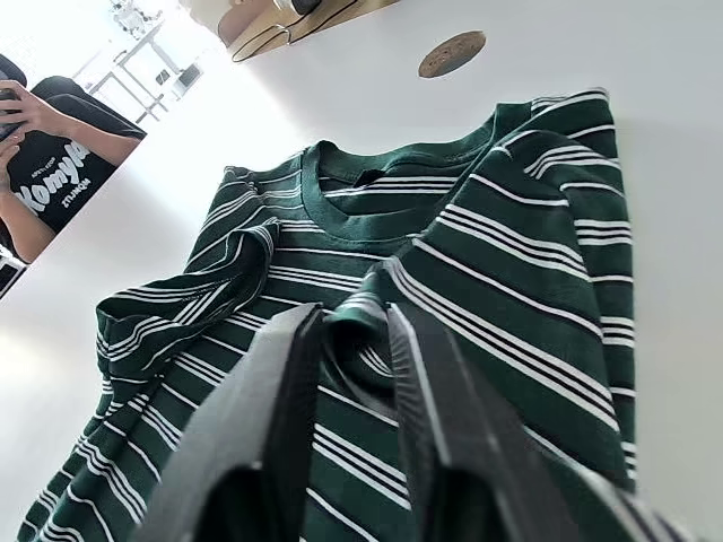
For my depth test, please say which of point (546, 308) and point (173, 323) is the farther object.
point (173, 323)
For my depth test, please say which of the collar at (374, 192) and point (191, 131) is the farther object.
point (191, 131)
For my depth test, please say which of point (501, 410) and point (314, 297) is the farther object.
point (314, 297)
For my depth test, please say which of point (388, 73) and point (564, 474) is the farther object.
point (388, 73)
